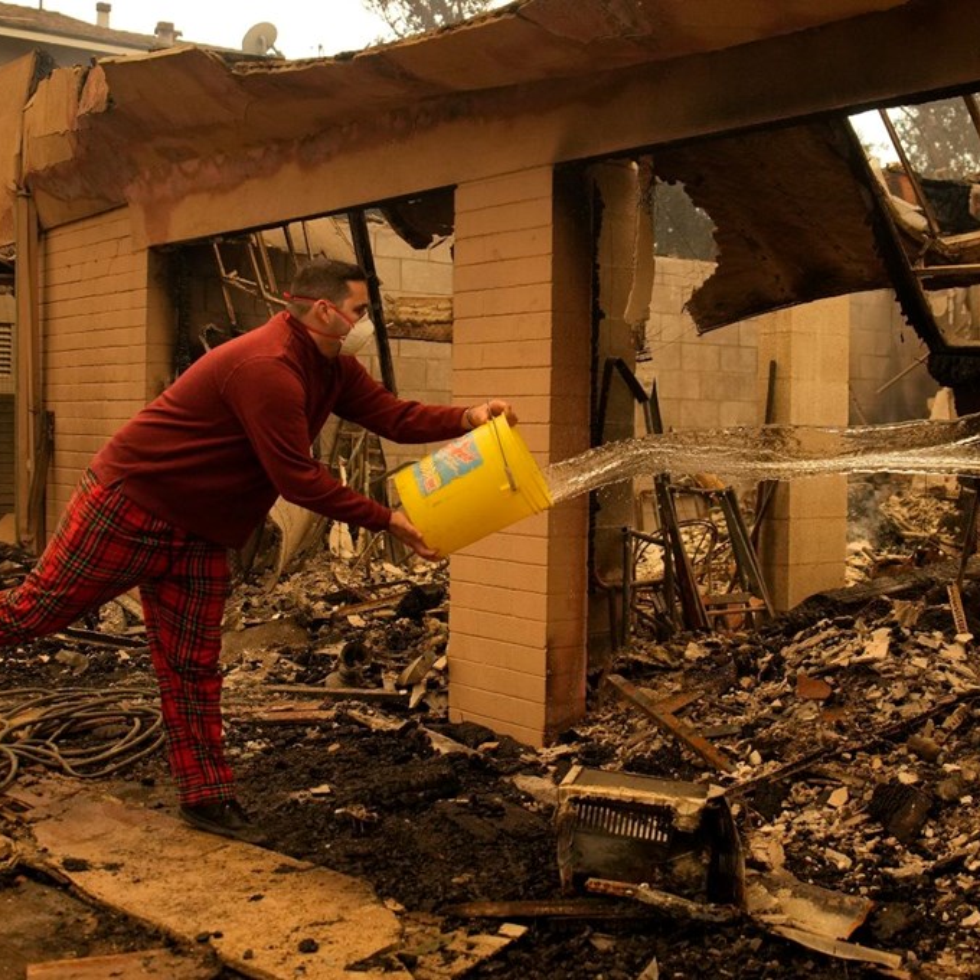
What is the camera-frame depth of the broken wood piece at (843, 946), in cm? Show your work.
Edge pixels: (767, 931), (904, 966)
Real size across the view: about 36.6 cm
Apparent size = sqrt((904 - 767)^2 + (966 - 931)^2) = 141 px
Focal length: about 1150 px
Depth = focal length * real size / apparent size = 1150 * 36.6 / 141 = 298.5 cm
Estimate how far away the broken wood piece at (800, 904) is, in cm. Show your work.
Edge pixels: (743, 890), (865, 920)
Real size across the view: about 35.4 cm
Apparent size = sqrt((865 - 743)^2 + (920 - 890)^2) = 126 px
Depth = focal length * real size / apparent size = 1150 * 35.4 / 126 = 323.1 cm
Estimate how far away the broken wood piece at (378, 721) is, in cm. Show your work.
Edge pixels: (340, 713), (415, 726)
Real size across the view: about 35.4 cm
Apparent size = sqrt((415 - 340)^2 + (726 - 713)^2) = 76 px
Depth = focal length * real size / apparent size = 1150 * 35.4 / 76 = 535.7 cm
